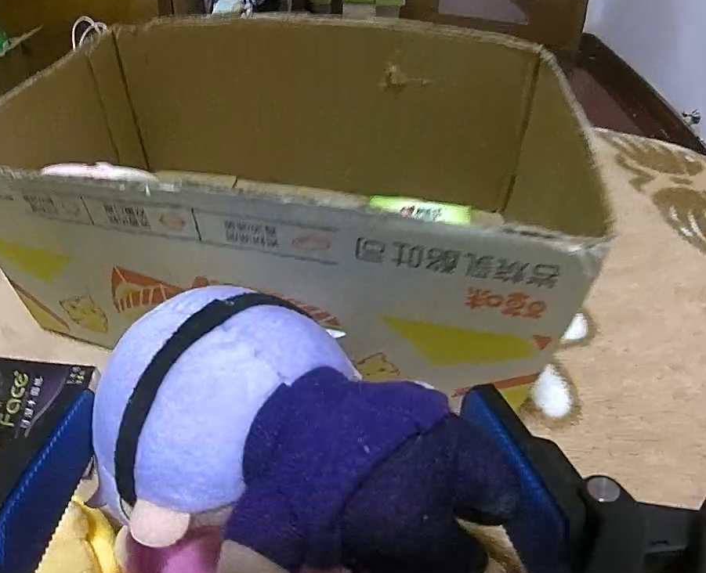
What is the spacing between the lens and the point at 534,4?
5.338 ft

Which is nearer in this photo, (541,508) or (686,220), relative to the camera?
(541,508)

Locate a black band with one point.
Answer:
(148, 387)

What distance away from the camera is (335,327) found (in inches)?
6.19

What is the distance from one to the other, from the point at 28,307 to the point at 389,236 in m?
0.190

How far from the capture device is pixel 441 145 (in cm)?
25.4

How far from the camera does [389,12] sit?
131.5 centimetres

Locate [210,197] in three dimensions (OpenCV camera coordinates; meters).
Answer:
(-0.038, -0.024, 0.123)

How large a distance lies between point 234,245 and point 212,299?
3.7 centimetres

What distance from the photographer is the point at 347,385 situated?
93 millimetres

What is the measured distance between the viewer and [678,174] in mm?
333

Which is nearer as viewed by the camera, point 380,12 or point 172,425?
point 172,425

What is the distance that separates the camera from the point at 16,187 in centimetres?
13.5

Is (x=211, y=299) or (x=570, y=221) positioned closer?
(x=211, y=299)

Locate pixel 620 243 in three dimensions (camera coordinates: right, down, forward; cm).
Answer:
(16.9, -2.4, 27.0)

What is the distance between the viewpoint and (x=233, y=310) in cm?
9.9

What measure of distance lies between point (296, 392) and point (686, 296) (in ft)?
0.847

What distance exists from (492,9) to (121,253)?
2031mm
